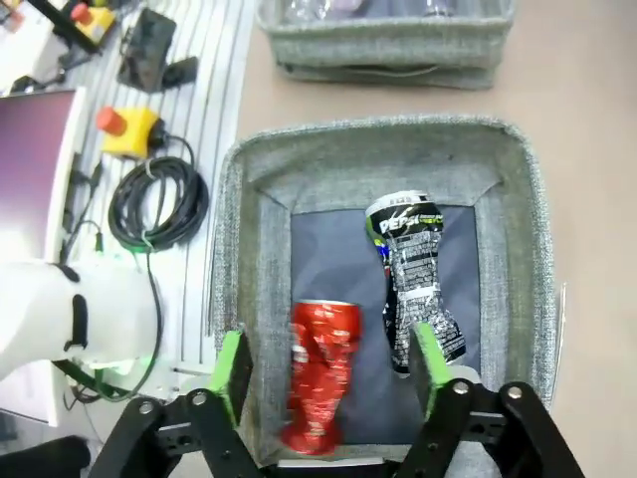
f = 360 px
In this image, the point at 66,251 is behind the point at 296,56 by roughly 22.4 cm.
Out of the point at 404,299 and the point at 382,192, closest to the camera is the point at 404,299.
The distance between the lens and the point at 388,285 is 26.2 cm.
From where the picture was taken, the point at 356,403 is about 28.3 cm away.
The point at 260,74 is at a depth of 35.2 cm.
